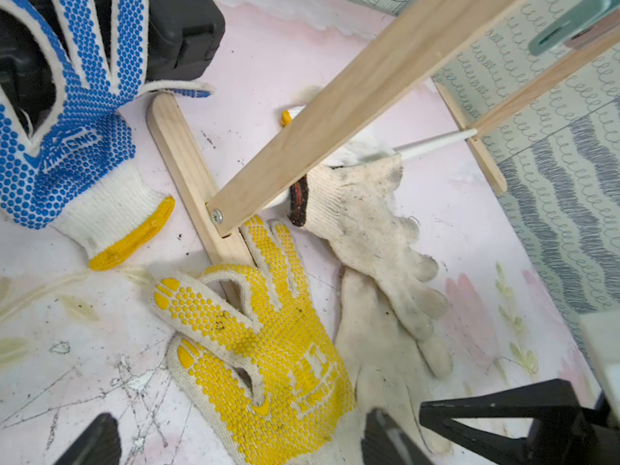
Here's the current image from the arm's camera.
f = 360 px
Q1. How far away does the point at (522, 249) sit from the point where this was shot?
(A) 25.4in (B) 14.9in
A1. (A) 25.4in

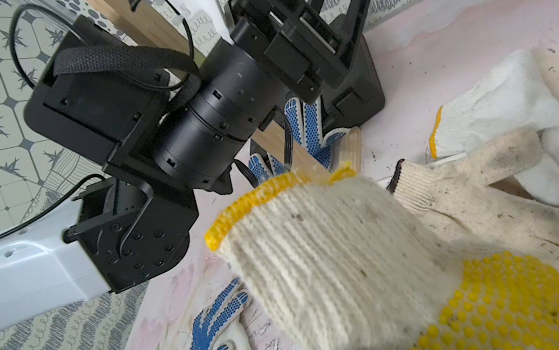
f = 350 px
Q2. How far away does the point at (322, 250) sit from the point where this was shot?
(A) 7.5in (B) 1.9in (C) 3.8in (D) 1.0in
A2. (C) 3.8in

